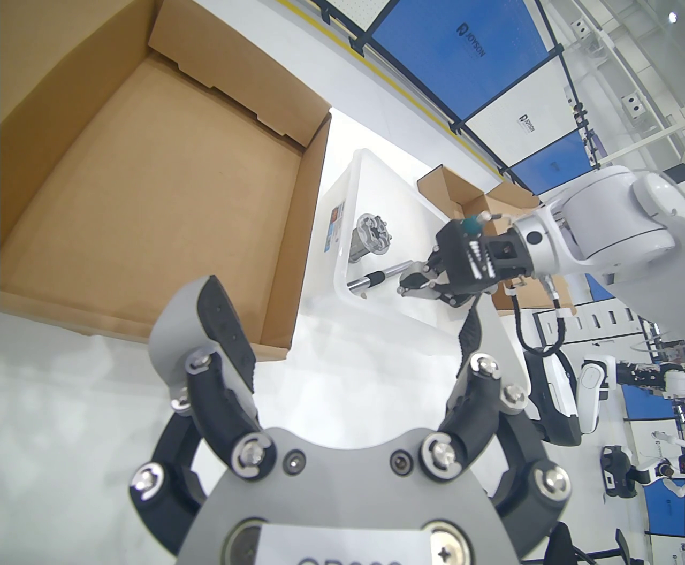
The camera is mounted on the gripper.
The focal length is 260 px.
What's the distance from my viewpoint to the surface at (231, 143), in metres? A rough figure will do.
It's roughly 0.32 m from the lens.

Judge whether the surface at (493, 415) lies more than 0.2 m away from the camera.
No.

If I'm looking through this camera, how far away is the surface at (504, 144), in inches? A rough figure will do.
118 in from the camera.

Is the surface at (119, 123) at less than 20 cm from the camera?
No.

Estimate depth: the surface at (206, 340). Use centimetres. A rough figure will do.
8 cm.

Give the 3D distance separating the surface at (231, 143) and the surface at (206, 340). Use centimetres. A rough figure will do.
Roughly 32 cm.

